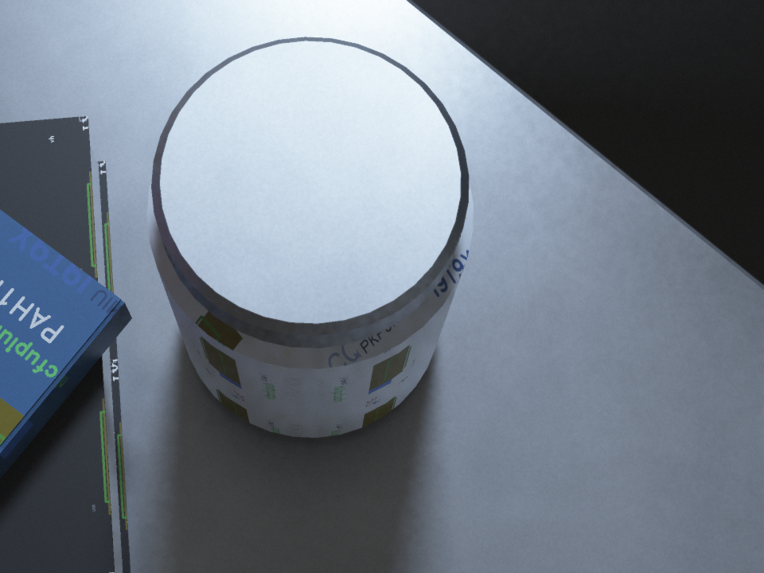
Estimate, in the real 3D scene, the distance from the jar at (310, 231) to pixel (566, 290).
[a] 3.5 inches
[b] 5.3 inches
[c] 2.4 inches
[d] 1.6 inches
b
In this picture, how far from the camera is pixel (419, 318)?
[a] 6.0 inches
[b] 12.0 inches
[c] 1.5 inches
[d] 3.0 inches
b
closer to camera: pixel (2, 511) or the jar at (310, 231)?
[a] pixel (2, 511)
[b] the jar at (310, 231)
b
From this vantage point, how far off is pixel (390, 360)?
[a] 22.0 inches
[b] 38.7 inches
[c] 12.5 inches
c
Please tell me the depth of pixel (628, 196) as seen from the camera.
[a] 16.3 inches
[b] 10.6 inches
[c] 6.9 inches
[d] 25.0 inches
a
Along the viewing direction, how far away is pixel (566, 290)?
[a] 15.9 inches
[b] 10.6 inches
a
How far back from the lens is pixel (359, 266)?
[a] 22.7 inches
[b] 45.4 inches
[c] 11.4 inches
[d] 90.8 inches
c
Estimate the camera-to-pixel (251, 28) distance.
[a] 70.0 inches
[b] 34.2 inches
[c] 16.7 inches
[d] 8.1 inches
c
